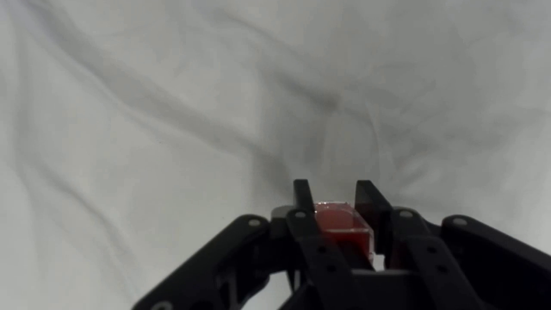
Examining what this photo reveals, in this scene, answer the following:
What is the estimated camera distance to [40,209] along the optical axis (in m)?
0.21

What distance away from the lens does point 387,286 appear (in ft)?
0.30

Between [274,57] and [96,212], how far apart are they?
0.16 meters

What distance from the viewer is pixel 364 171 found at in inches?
8.33

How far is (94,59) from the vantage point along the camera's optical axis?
0.627ft

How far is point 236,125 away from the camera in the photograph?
202mm

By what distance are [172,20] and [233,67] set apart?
4.4 centimetres

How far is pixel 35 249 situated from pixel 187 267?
191 millimetres

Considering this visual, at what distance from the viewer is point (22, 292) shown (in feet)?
0.74

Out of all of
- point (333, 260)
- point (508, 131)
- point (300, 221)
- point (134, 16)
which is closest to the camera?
point (333, 260)

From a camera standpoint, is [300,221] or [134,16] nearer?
[300,221]

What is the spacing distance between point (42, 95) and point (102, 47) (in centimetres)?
4.9

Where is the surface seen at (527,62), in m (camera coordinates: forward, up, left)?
(0.198, 0.059, -0.157)

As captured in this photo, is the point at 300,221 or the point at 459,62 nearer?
the point at 300,221

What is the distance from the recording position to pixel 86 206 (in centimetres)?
21.3

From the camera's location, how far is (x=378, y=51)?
19.4 centimetres

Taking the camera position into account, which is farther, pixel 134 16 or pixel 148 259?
pixel 148 259

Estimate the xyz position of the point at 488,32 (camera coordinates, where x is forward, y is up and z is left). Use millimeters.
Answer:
(193, 76, -129)

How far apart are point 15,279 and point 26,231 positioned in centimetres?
3.9

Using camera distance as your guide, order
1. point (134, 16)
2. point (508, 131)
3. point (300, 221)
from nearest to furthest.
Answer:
point (300, 221)
point (134, 16)
point (508, 131)

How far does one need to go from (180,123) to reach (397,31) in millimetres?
146

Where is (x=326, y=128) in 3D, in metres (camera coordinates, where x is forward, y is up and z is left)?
(0.204, 0.019, -0.032)

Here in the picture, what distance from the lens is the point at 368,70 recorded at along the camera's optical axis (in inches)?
7.73
